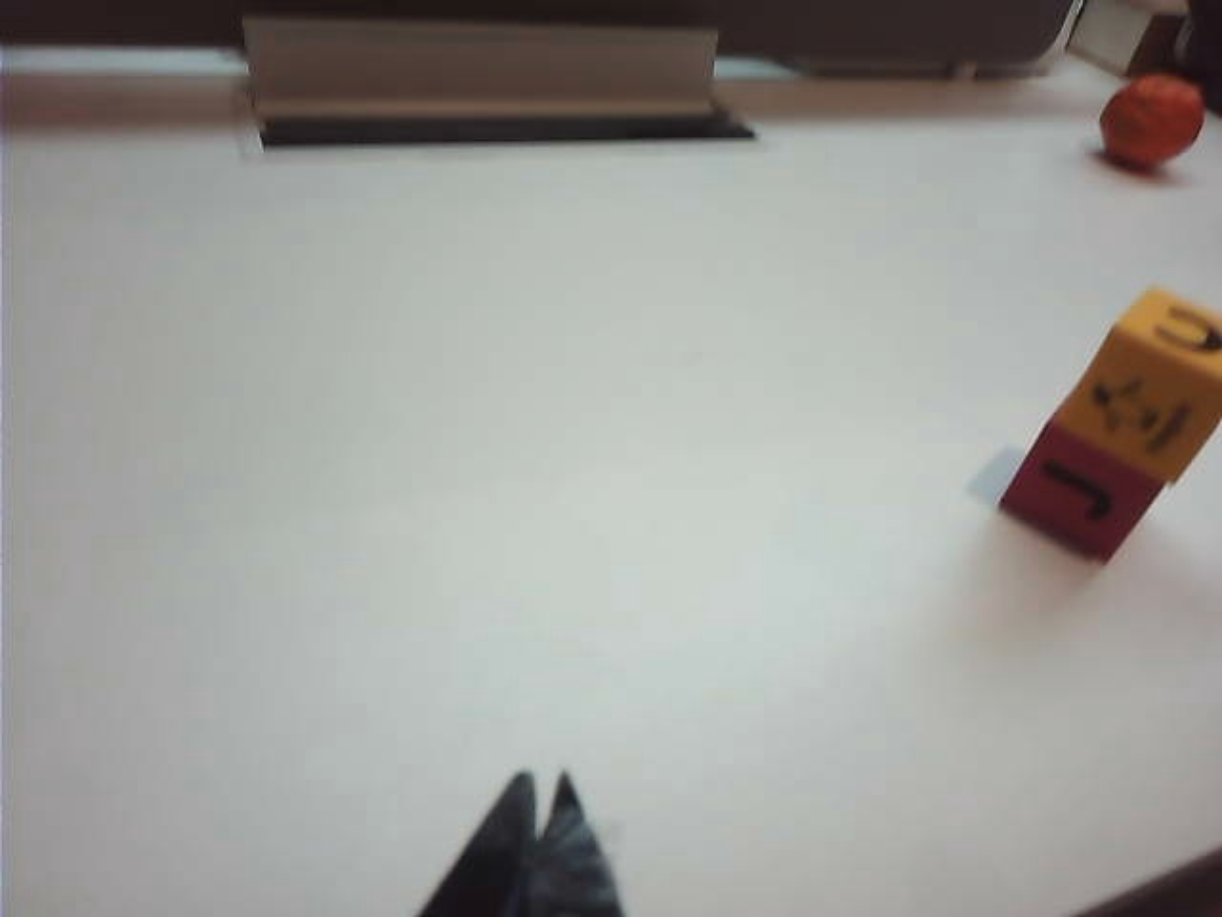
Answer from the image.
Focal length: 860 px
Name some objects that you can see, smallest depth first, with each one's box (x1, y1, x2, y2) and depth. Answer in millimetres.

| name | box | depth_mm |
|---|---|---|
| yellow cube | [1054, 288, 1222, 481] | 330 |
| dark red cube | [1001, 422, 1163, 560] | 369 |
| monitor stand | [244, 17, 754, 147] | 638 |
| orange ball | [1100, 75, 1205, 168] | 734 |

